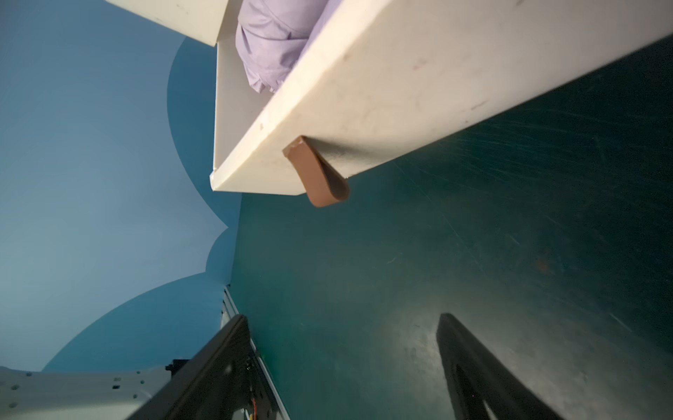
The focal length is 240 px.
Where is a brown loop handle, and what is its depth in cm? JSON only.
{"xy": [328, 190], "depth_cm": 10.7}
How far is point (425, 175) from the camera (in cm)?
20.3
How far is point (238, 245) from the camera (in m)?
0.644
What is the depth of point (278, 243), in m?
0.423
